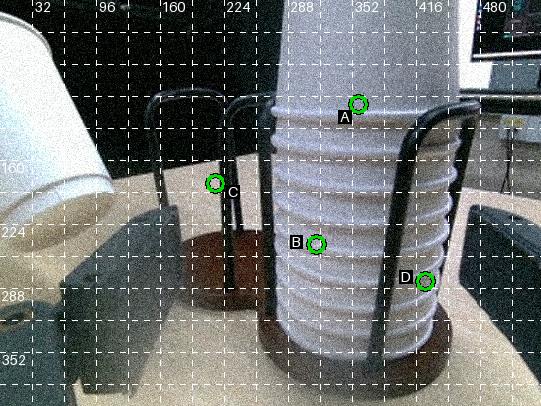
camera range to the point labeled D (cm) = 16.1
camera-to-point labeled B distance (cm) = 15.7
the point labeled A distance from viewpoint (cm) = 13.2
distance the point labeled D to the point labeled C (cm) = 39.1
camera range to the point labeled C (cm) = 51.8
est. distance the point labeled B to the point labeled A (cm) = 6.0
